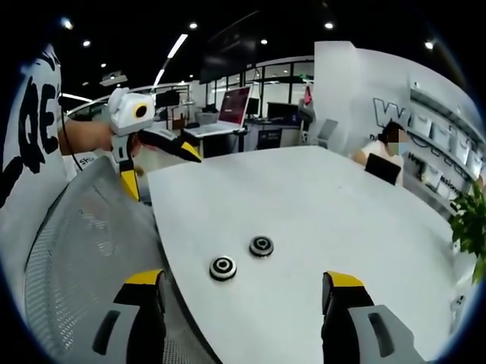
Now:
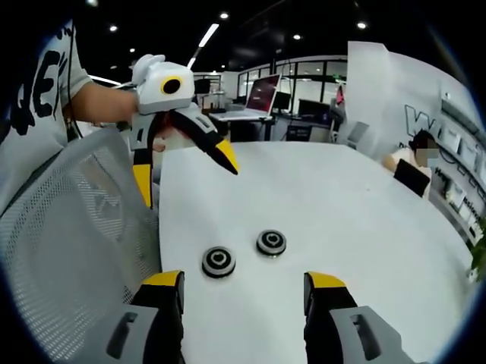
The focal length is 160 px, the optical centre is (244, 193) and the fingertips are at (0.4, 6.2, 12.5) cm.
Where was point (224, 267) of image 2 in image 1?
[228, 271]
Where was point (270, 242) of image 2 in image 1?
[260, 246]
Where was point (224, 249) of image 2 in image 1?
[226, 257]
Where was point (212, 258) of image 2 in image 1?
[217, 265]
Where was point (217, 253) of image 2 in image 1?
[221, 261]
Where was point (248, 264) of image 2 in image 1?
[246, 266]
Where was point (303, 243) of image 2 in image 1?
[287, 243]
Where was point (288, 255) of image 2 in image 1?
[276, 254]
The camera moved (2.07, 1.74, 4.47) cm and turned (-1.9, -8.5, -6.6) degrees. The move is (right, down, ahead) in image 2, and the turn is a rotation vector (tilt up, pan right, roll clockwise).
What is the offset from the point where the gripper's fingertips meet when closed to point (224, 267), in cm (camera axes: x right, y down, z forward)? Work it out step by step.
Match in image 1: (228, 271)
Lens distortion: small
Corrected for the turn = (228, 271) rotated by (1.9, 8.5, 6.6) degrees = (243, 263)
Disparity in x = 243 − 224 = 19 px
Pixels from centre = 243 − 244 = -1 px
Depth = (focal length × move right − pixels from centre × move ahead) / disparity = (160 × 2.07 − (-1) × 4.47) / 19 = (331.2 − (-4.47)) / 19 = 335.67 / 19 = 17.7 cm
Right of the camera ≈ -2.4 cm
Down from the camera ≈ 9.0 cm
From the fingertips = (right, down, depth) − fingertips = (-2.4, 9.0, 17.7) − (0.4, 6.2, 12.5) = (-2.8, 2.8, 5.2) cm
Would closing now pinch that exact spot? no
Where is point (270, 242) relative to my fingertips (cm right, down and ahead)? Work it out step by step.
Match in image 1: (260, 246)
Lens distortion: small
Corrected for the turn = (260, 246) rotated by (1.9, 8.5, 6.6) degrees = (278, 244)
Disparity in x = 278 − 270 = 8 px, too small to triangulate
Depth by eye ≈ 21.5 cm
Right of the camera ≈ 3.7 cm
Down from the camera ≈ 6.8 cm
From the fingertips = (right, down, depth) − fingertips = (3.7, 6.8, 21.5) − (0.4, 6.2, 12.5) = (3.3, 0.6, 9.0) cm
Would closing now pinch that exact spot? no
